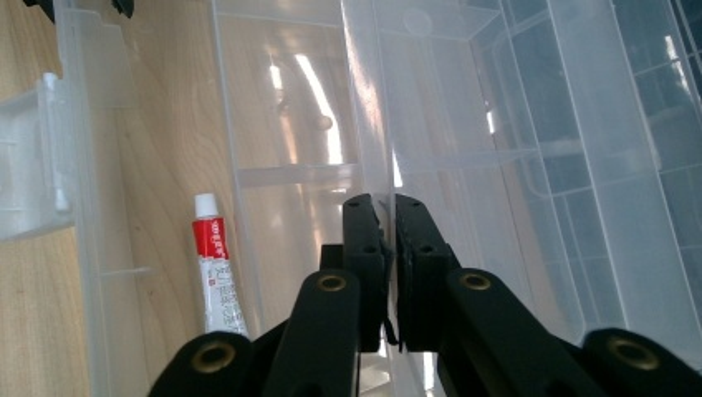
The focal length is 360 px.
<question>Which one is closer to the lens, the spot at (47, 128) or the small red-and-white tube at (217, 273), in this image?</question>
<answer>The spot at (47, 128)</answer>
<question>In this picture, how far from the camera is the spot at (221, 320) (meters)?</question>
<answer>Around 0.239 m</answer>
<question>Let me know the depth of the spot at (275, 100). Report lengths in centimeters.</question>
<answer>Around 30.3 cm</answer>
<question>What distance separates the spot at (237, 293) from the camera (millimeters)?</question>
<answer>Around 260 mm</answer>
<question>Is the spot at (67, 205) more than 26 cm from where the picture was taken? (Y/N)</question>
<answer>N</answer>
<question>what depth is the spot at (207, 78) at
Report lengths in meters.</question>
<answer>Around 0.284 m</answer>
